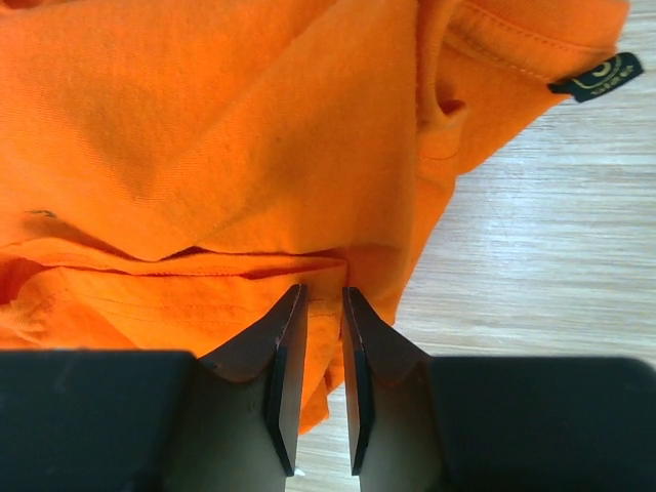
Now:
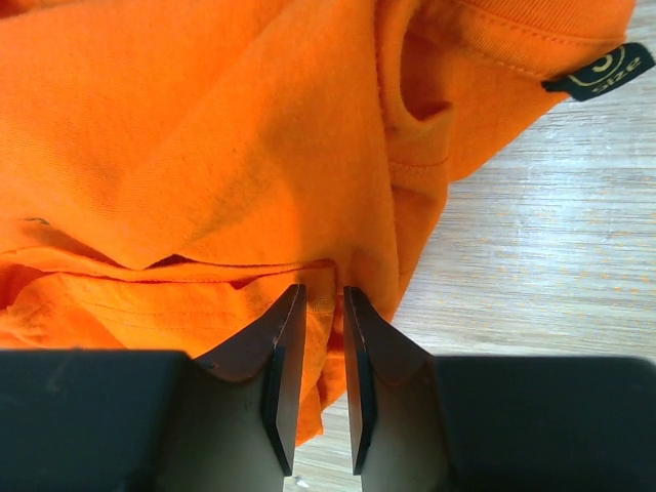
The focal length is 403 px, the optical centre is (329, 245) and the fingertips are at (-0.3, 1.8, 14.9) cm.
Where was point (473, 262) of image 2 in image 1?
[470, 251]
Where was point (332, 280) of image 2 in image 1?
[343, 272]
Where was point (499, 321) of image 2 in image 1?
[493, 305]
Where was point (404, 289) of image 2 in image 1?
[408, 278]
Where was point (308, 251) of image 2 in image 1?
[327, 240]
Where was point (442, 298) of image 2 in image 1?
[441, 285]
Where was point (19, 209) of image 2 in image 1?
[28, 201]
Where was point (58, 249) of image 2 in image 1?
[68, 241]
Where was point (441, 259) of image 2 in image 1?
[441, 249]
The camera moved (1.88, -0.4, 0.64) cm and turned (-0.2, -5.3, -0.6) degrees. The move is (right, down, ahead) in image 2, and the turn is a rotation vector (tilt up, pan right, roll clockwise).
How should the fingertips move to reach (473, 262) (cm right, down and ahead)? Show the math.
Same point in image 1: (470, 251)
Lens distortion: small
With the camera's turn undone = (470, 251) rotated by (0.2, 5.3, 0.6) degrees = (513, 252)
Parallax in x = 513 - 473 = 40 px
Pixels from centre = 513 - 329 = 184 px
Depth = (focal length * move right - pixels from centre * move ahead) / parallax = (403 * 1.88 - 184 * 0.64) / 40 = (757.64 - 117.76) / 40 = 639.88 / 40 = 16.0 cm
Right of the camera = (x - centre x) * depth / focal length = (473 - 329) * 16.0 / 403 = 5.7 cm
Down from the camera = (y - centre y) * depth / focal length = (262 - 245) * 16.0 / 403 = 0.7 cm
Offset = (right, down, depth) - fingertips = (5.7, 0.7, 16.0) - (-0.3, 1.8, 14.9) = (6.0, -1.1, 1.1) cm
Between the fingers? no
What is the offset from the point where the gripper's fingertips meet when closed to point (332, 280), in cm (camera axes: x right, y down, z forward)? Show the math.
Same point in image 1: (343, 272)
Lens distortion: small
With the camera's turn undone = (343, 272) rotated by (0.2, 5.3, 0.6) degrees = (380, 271)
Parallax in x = 380 - 332 = 48 px
Pixels from centre = 380 - 329 = 51 px
Depth = (focal length * move right - pixels from centre * move ahead) / parallax = (403 * 1.88 - 51 * 0.64) / 48 = (757.64 - 32.64) / 48 = 725 / 48 = 15.1 cm
Right of the camera = (x - centre x) * depth / focal length = (332 - 329) * 15.1 / 403 = 0.1 cm
Down from the camera = (y - centre y) * depth / focal length = (280 - 245) * 15.1 / 403 = 1.3 cm
Offset = (right, down, depth) - fingertips = (0.1, 1.3, 15.1) - (-0.3, 1.8, 14.9) = (0.4, -0.5, 0.2) cm
Between the fingers? yes
